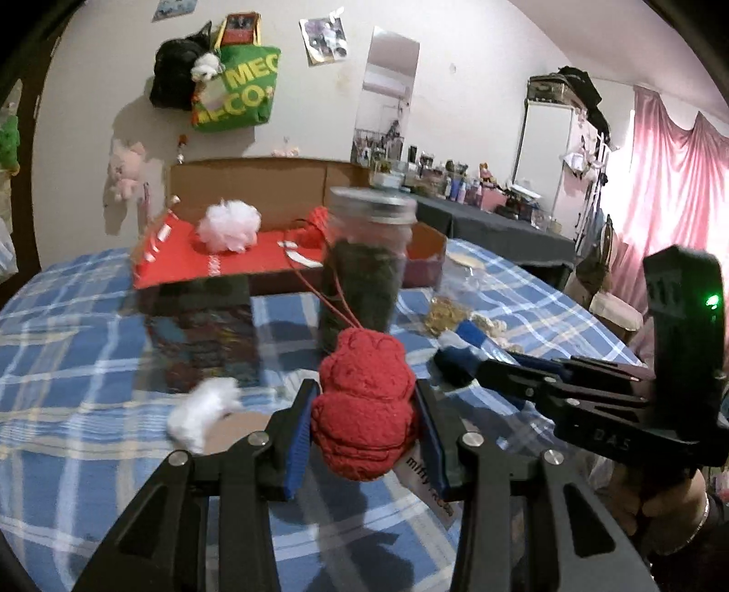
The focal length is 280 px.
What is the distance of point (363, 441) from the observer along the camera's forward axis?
8.4 centimetres

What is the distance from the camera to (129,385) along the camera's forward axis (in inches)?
5.56

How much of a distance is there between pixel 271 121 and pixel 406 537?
1394mm

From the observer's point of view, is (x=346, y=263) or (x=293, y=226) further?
(x=293, y=226)

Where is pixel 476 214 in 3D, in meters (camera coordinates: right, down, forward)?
(0.482, -0.359, 1.109)

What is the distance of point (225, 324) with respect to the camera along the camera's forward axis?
0.148m

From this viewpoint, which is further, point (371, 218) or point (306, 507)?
point (371, 218)

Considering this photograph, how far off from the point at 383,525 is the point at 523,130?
240.6 centimetres

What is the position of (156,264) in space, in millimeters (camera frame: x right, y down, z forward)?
(-238, -42, 257)

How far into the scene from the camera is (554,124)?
4.469ft

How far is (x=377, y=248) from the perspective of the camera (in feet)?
0.547

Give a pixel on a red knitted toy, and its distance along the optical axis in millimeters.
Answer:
(364, 405), 92 millimeters

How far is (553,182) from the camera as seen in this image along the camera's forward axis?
1493 mm

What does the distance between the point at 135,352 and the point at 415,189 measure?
1340 mm

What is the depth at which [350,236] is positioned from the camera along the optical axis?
0.539 ft

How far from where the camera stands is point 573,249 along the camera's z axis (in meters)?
1.428

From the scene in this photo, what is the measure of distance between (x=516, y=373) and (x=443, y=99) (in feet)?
5.705

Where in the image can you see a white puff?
[229, 224]

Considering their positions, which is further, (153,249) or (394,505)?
(153,249)
